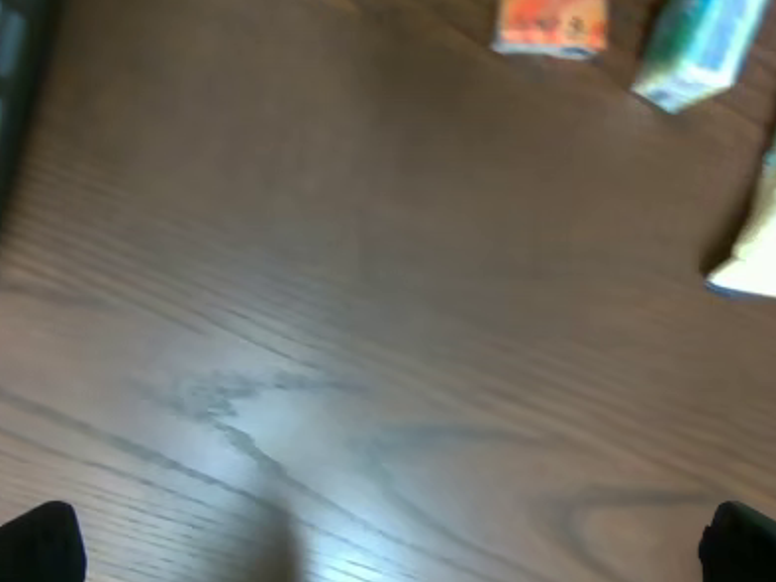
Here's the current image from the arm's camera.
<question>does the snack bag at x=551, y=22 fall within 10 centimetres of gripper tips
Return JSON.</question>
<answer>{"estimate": false}</answer>
